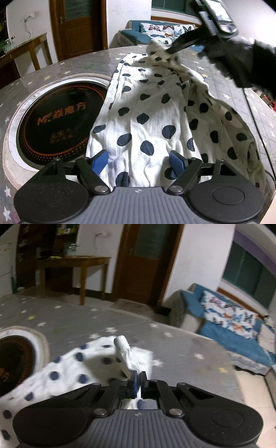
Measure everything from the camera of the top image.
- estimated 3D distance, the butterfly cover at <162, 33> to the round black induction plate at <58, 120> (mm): 2121
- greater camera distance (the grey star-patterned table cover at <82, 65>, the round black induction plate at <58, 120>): grey star-patterned table cover
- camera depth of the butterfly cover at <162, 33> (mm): 1696
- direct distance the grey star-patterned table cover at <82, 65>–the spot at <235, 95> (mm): 467
